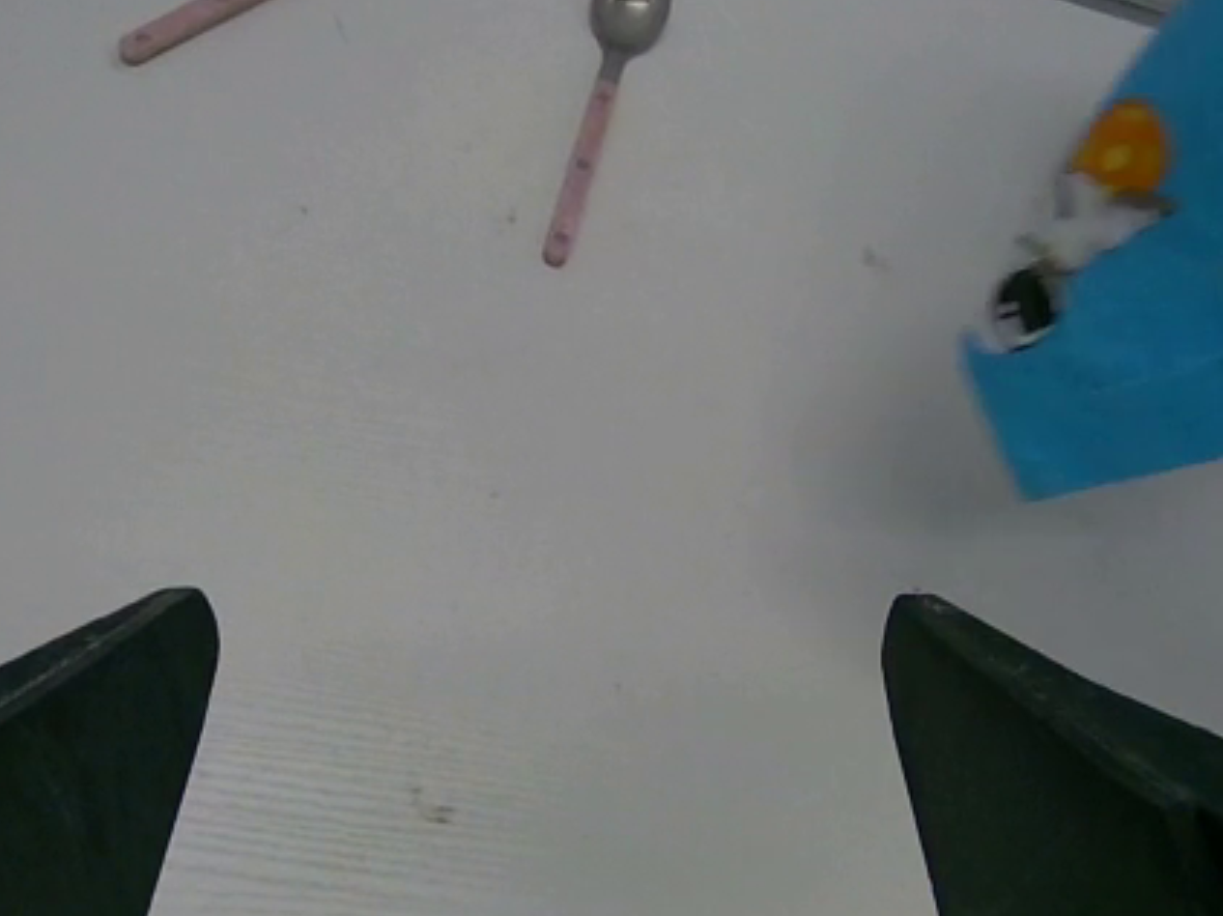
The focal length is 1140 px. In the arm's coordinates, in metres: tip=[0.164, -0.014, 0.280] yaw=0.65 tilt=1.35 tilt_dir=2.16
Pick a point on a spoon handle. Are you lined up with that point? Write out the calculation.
Spoon handle: at (566, 218)
Going straight down, the gripper lands at: (366, 877)
Gap right in the image ≈ 0.067 m
Gap up in the image ≈ 0.297 m
Image right, in the arm's axes = (cos(yaw), sin(yaw)) = (cos(0.65), sin(0.65)) = (0.796, 0.605)
Image up, in the arm's axes = (-sin(yaw), cos(yaw)) = (-0.605, 0.796)
Move = gap right * image right + gap up * image up = 0.067 * (0.796, 0.605) + 0.297 * (-0.605, 0.796) = (-0.126, 0.277) m
New position = tip + move = (0.164, -0.014) + (-0.126, 0.277) = (0.038, 0.263) m
Length of the move = sqrt((-0.126)^2 + 0.277^2) = 0.304 m
Lined up (within 0.02 m)? 0.304 >= 0.02, so no
